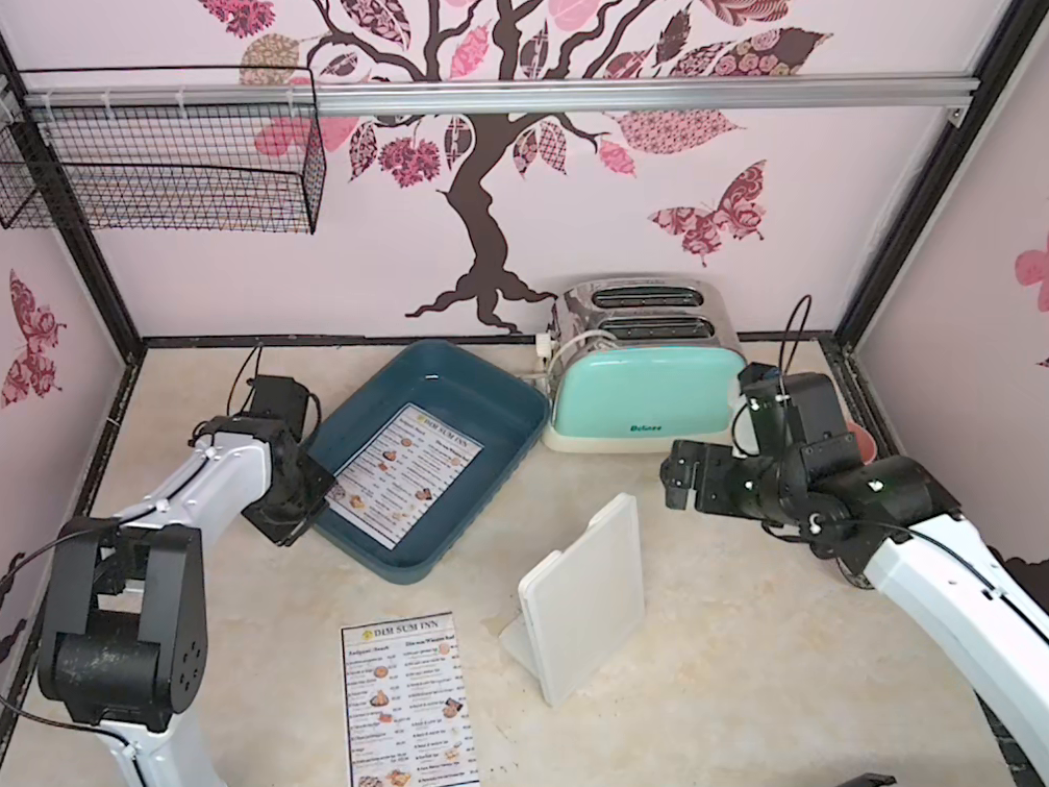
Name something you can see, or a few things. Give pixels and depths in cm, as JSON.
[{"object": "clear acrylic menu holder", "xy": [580, 605], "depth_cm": 75.5}, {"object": "old Dim Sum Inn menu", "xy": [406, 702], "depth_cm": 87.1}, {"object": "black wire basket", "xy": [150, 153], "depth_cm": 96.7}]
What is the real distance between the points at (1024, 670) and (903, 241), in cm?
83.2
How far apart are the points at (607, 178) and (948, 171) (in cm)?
45.0
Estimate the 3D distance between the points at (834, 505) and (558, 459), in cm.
56.0
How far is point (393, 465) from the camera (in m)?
1.07
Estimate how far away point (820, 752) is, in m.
0.83
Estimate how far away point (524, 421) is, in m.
1.11
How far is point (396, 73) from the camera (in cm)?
94.1
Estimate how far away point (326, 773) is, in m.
0.82
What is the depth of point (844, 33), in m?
0.93
